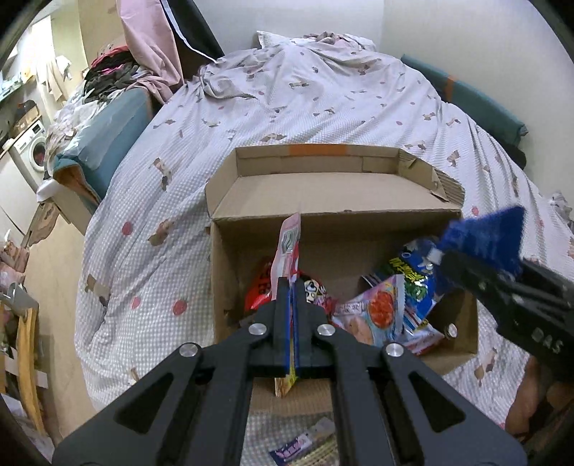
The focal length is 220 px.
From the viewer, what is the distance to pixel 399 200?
22.1cm

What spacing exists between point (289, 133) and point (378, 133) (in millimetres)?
238

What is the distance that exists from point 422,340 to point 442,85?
127.5 cm

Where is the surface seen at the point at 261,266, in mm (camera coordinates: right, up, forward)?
(-34, -47, 280)

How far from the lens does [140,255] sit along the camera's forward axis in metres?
0.302

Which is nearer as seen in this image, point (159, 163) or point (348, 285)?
point (348, 285)

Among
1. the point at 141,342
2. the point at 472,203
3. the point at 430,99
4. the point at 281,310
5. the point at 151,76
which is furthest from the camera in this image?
the point at 430,99

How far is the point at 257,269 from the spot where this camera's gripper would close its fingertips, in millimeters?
155

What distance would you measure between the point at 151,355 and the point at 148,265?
14.6cm

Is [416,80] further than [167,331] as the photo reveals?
Yes

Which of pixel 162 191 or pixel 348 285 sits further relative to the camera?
pixel 162 191

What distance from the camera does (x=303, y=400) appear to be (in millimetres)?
163

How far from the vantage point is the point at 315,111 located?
61.6 centimetres

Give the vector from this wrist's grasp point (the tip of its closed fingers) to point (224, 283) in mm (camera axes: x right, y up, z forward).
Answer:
(-62, -18, 77)

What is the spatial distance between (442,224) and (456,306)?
0.107 meters

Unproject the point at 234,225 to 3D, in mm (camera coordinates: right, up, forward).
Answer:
(-51, 4, 203)

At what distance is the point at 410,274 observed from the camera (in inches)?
8.55

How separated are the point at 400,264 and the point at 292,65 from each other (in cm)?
93.9

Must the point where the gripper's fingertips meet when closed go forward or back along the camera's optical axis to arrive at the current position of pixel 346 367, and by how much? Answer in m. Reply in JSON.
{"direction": "back", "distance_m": 0.073}

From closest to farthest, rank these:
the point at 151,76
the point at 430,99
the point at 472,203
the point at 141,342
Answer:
the point at 141,342 < the point at 472,203 < the point at 151,76 < the point at 430,99

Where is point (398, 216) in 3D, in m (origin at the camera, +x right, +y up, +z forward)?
(0.115, 0.014, 0.211)

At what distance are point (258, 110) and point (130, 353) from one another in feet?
2.207

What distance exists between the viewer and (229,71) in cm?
80.2

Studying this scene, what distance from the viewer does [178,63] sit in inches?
27.30

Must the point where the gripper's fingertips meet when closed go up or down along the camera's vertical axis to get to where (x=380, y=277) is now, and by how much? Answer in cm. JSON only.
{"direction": "down", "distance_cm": 2.4}

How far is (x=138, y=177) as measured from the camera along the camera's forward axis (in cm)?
35.1

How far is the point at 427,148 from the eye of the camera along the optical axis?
0.472 metres
